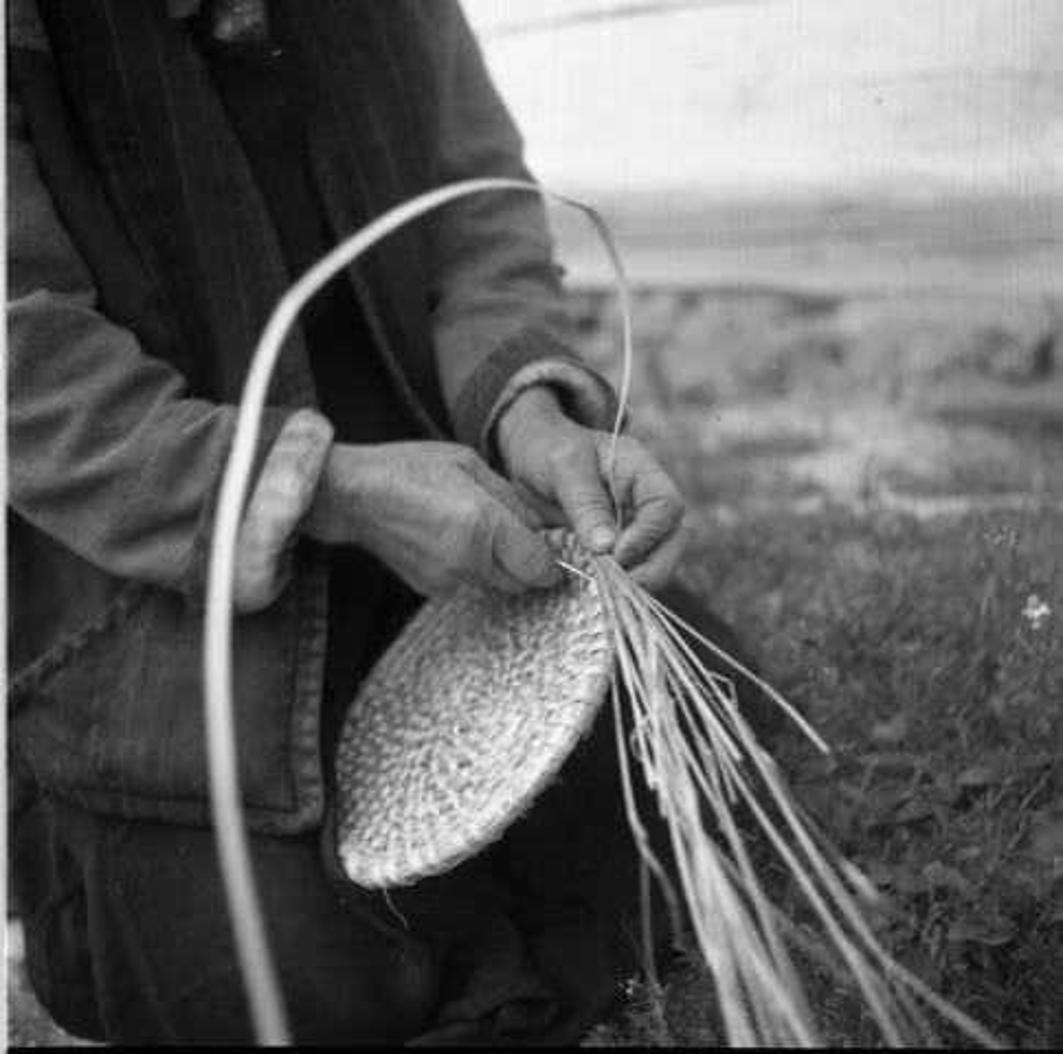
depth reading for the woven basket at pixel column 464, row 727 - 1119 mm
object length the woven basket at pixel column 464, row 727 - 195 mm
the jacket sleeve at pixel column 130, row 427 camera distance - 1121 mm
